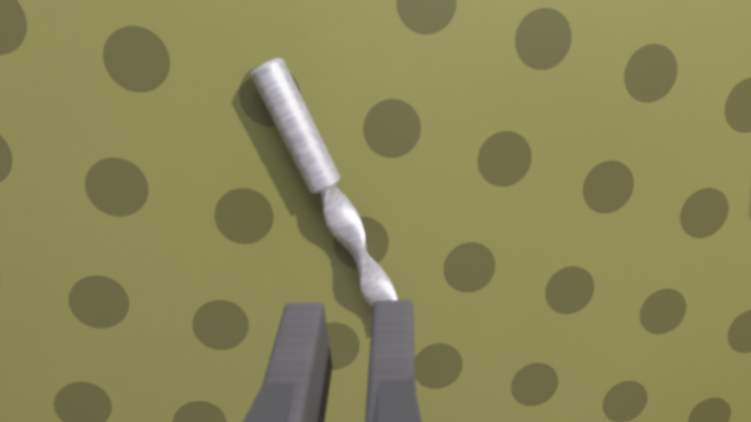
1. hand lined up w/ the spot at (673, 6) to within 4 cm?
No.
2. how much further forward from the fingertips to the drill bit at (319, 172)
Around 5.2 cm.
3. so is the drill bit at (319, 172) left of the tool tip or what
Yes.
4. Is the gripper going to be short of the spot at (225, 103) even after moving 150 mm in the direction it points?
No.
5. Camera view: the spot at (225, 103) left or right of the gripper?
Left.
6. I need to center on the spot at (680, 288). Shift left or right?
Right.
